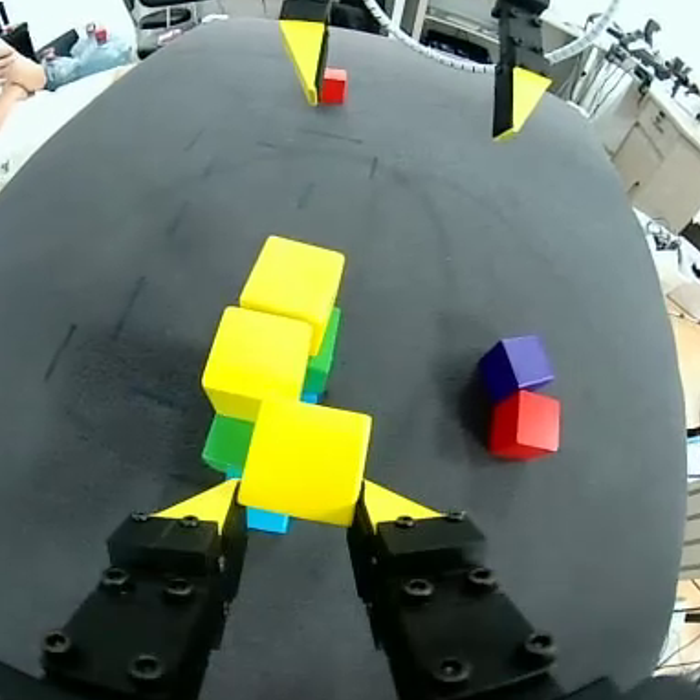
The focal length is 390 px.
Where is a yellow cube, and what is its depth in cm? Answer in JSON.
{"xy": [308, 449], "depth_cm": 9.9}
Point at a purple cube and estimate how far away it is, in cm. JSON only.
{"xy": [517, 365], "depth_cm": 19.0}
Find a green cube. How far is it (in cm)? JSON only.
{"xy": [228, 440], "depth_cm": 13.8}
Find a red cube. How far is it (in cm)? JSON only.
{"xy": [525, 422], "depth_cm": 17.6}
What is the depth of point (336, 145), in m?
0.315
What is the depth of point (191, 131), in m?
0.320
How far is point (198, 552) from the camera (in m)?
0.067
